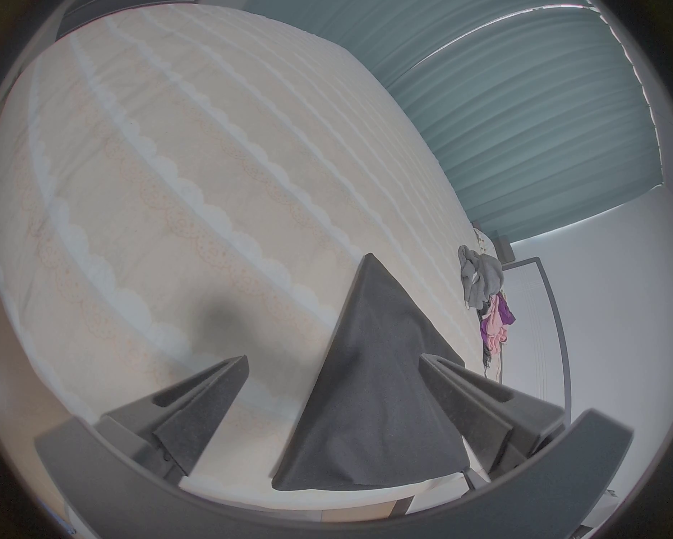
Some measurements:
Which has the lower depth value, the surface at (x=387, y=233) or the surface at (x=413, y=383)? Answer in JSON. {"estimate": "surface at (x=413, y=383)"}
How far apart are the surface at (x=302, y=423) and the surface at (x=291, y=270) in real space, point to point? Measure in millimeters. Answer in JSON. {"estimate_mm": 113}
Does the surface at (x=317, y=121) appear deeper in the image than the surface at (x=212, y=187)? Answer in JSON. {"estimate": true}
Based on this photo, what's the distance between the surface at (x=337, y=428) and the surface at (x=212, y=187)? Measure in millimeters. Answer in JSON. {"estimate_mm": 202}
